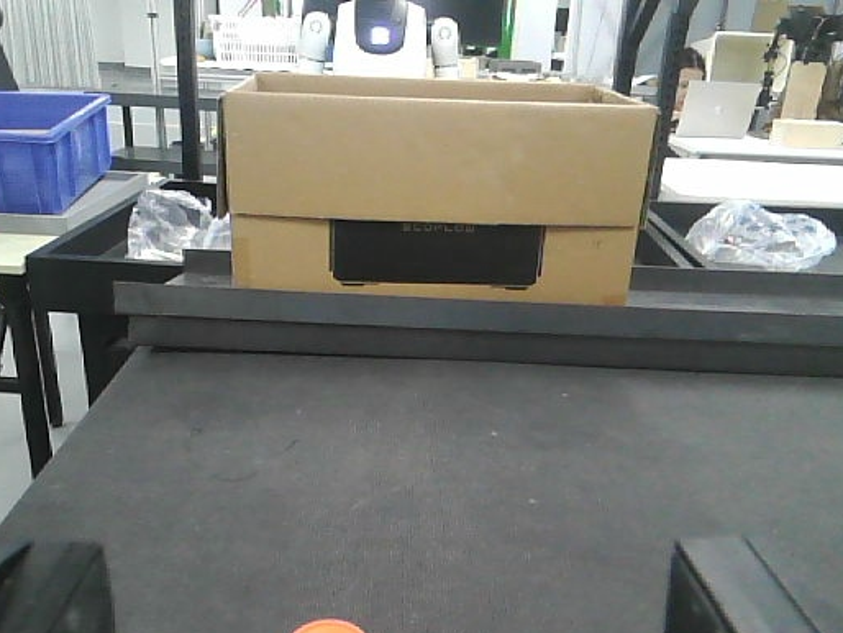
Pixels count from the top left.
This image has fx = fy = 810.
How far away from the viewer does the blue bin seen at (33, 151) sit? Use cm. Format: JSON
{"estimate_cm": 144.8}
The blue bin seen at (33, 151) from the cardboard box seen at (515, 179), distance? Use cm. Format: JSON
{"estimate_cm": 96.3}
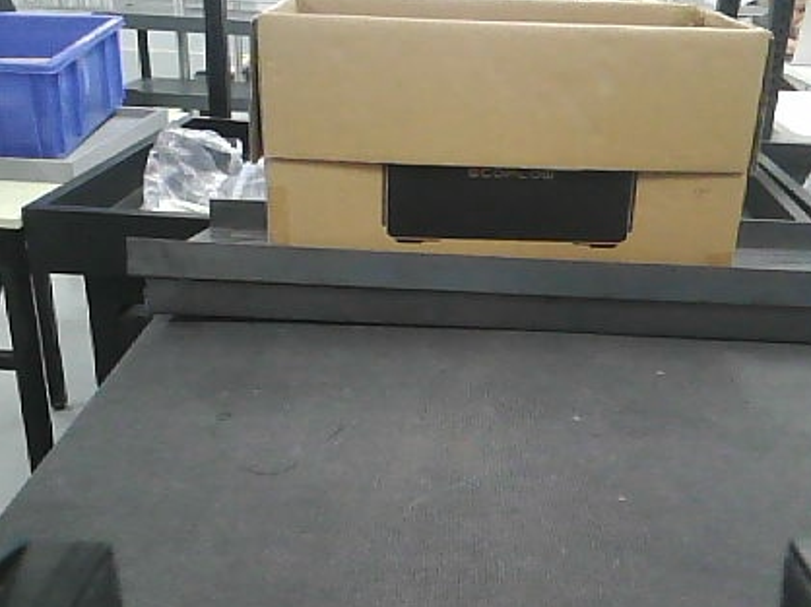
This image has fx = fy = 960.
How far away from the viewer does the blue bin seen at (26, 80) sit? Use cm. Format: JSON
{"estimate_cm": 144.9}
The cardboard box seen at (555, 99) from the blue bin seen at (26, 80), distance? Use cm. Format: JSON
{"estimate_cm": 93.8}
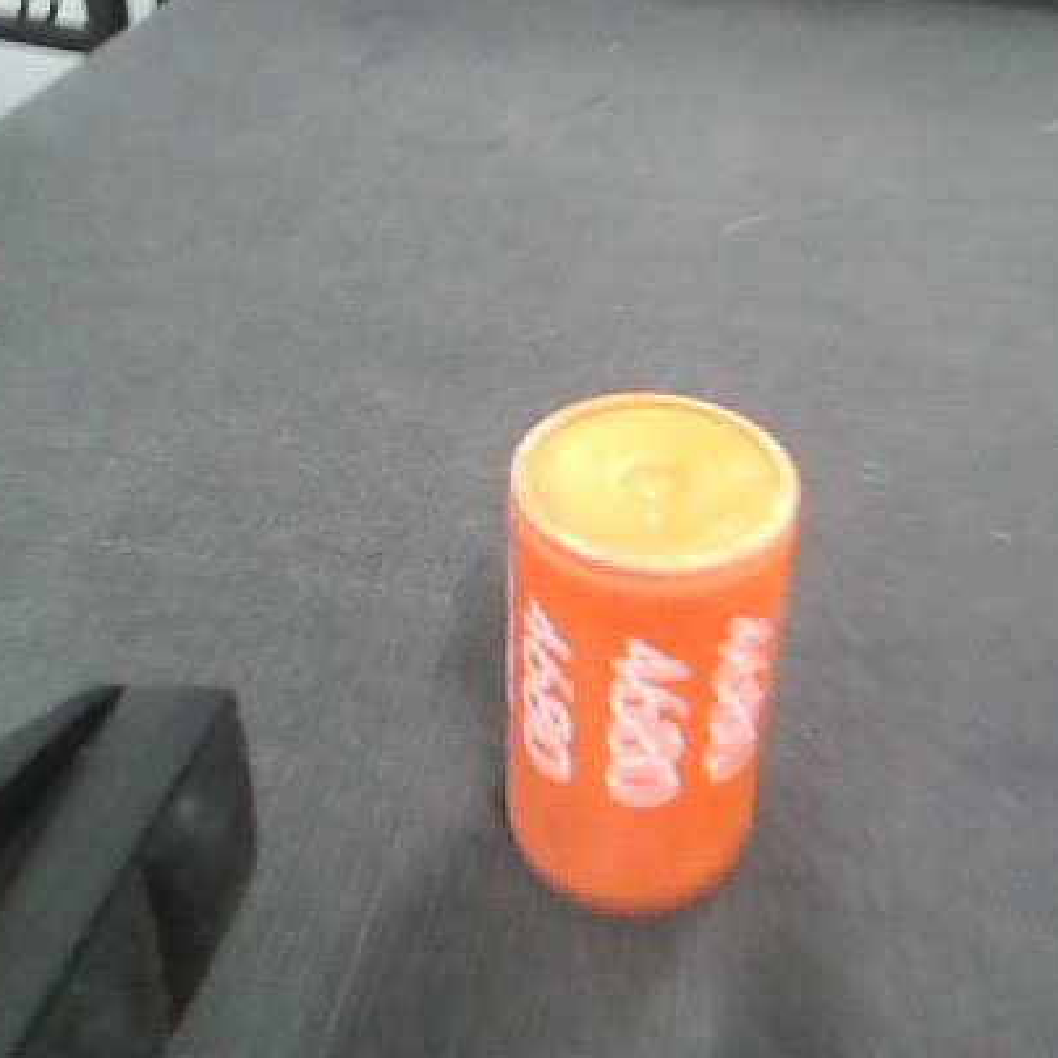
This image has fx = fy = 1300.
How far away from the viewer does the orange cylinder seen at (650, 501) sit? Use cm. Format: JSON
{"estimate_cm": 19.2}
